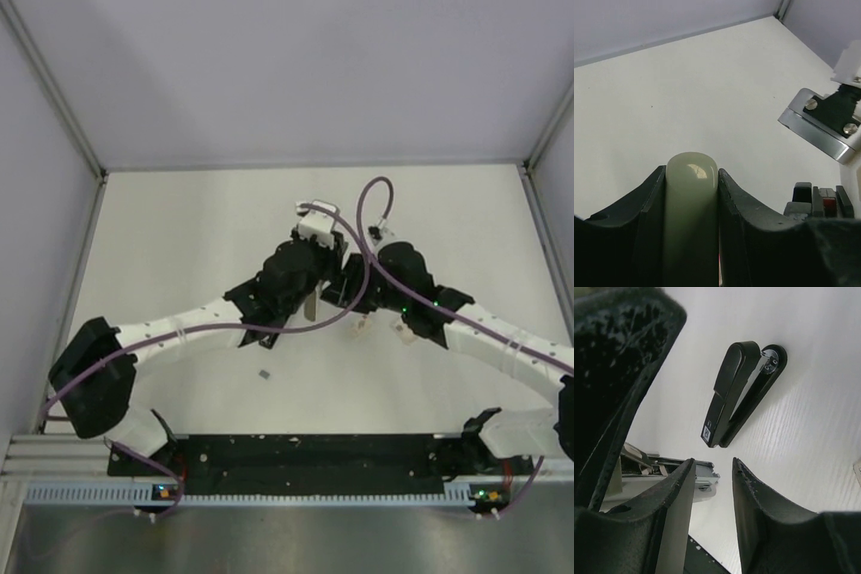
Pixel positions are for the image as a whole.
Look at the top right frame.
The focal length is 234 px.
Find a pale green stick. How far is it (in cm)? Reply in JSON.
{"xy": [692, 239], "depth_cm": 10.7}
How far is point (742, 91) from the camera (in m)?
0.495
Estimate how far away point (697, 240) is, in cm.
10.7
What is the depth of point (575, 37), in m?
0.477
